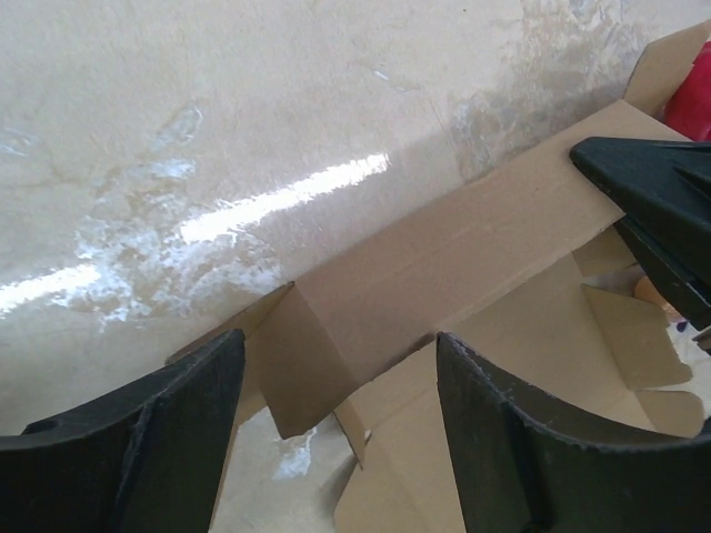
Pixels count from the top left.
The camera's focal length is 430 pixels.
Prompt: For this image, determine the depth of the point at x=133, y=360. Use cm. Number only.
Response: 21.1

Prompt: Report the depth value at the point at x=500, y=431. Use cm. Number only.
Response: 8.3

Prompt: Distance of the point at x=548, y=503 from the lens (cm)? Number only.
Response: 6.3

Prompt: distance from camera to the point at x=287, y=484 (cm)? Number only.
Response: 23.4

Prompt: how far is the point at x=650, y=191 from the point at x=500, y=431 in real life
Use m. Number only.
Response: 0.131

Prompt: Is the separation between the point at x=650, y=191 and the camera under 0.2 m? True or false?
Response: True

